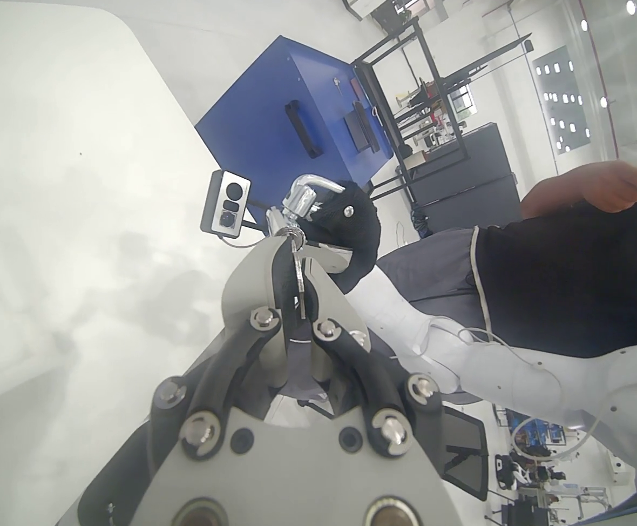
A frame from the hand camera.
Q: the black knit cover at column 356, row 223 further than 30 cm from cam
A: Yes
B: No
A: B: No
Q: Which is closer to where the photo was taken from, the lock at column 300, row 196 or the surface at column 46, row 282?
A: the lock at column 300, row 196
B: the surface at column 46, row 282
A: A: the lock at column 300, row 196
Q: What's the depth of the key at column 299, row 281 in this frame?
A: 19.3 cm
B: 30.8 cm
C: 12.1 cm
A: C: 12.1 cm
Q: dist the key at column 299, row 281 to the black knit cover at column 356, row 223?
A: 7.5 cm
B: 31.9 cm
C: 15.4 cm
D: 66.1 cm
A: A: 7.5 cm
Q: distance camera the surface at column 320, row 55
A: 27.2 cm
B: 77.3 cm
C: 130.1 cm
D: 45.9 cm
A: B: 77.3 cm
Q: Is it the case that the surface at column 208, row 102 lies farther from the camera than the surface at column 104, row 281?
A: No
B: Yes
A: B: Yes
